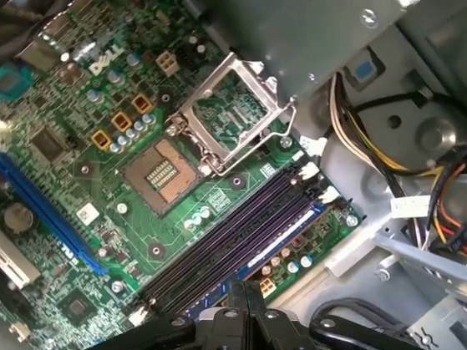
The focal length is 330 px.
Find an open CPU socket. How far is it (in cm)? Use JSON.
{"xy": [161, 170], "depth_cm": 22.7}
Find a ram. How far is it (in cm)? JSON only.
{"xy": [273, 248], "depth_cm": 20.4}
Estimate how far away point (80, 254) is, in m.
0.221
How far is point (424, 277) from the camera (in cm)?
21.5
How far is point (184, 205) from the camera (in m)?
0.230
